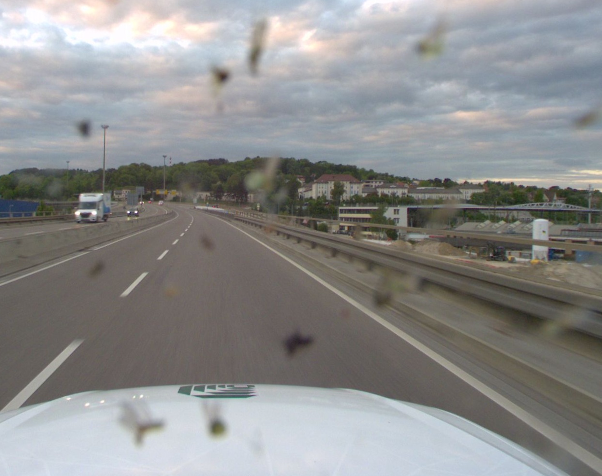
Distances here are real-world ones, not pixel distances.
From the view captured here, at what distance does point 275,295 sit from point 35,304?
4.04m

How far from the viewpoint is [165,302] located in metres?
7.58

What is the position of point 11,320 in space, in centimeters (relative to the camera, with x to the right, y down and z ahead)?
(-404, 116, 602)

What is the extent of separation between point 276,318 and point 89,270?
22.9ft

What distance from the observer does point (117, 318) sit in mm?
6398

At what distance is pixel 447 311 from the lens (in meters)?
6.55

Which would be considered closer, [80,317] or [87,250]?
[80,317]

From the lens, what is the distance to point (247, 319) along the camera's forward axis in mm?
6485

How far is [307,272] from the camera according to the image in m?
11.4

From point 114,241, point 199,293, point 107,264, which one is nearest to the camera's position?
point 199,293

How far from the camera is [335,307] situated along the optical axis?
742 centimetres

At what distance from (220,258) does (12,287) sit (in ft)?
21.2

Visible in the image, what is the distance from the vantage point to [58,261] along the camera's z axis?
13.2 metres

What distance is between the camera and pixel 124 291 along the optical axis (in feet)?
27.6

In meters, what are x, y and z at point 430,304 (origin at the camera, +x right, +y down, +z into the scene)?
(1.67, 0.87, 6.91)

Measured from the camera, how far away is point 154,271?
11.1m

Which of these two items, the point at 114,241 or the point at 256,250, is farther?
the point at 114,241

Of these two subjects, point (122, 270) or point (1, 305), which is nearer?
point (1, 305)

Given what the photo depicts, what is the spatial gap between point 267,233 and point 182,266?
506 inches

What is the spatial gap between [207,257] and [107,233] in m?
12.3

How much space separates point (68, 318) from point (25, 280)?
418 cm

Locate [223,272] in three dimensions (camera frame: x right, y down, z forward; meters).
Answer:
(-1.89, 0.81, 11.17)

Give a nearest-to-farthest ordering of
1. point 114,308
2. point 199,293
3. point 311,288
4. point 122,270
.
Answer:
point 114,308 < point 199,293 < point 311,288 < point 122,270
